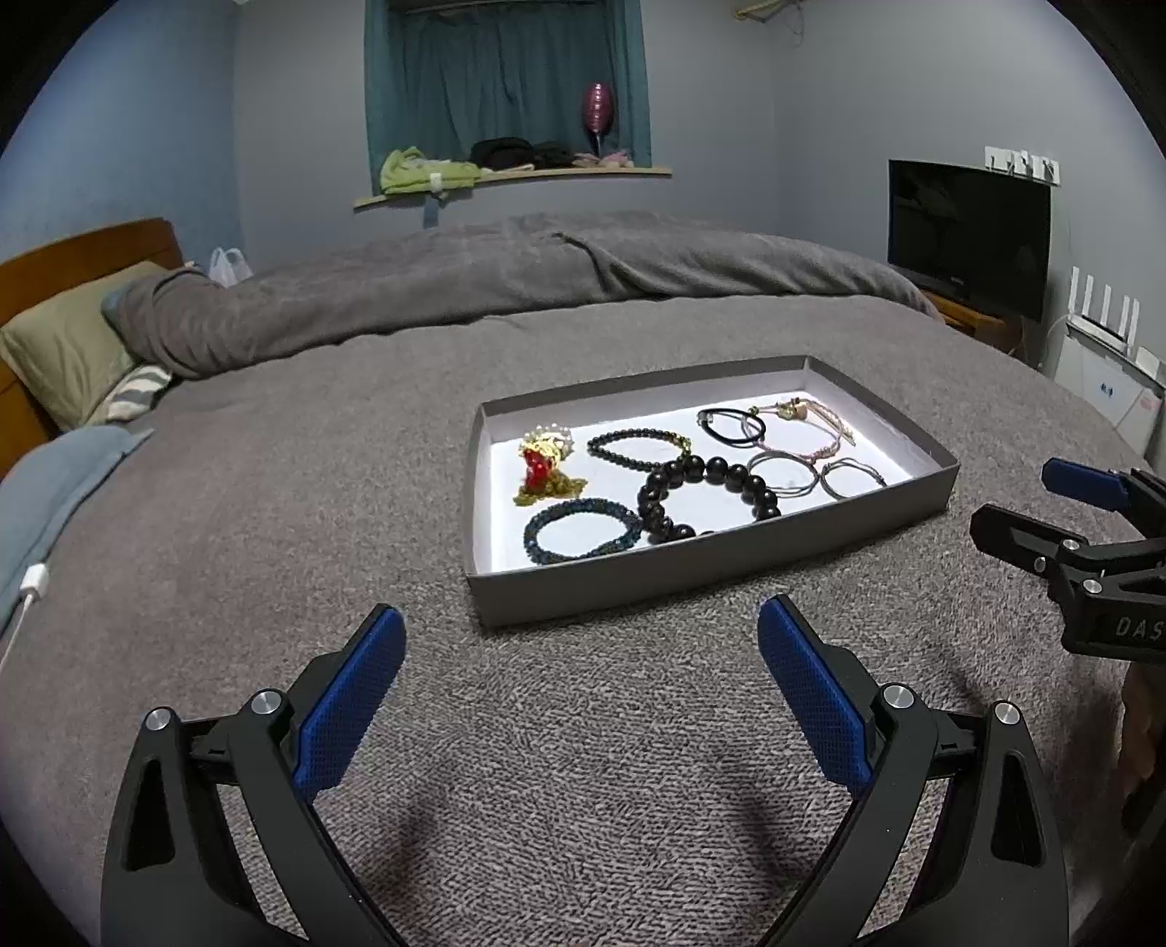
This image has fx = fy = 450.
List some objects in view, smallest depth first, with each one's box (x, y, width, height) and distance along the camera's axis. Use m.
1. gray shallow box: [463, 355, 495, 271]; 0.186 m
2. black bead bracelet: [523, 498, 120, 67]; 0.235 m
3. black bead bracelet: [638, 455, 143, 88]; 0.252 m
4. red and gold trinket: [514, 424, 73, 82]; 0.298 m
5. black hair tie: [697, 408, 70, 39]; 0.324 m
6. gray blanket: [111, 212, 828, 166]; 0.699 m
7. pink balloon: [582, 83, 32, 53]; 1.945 m

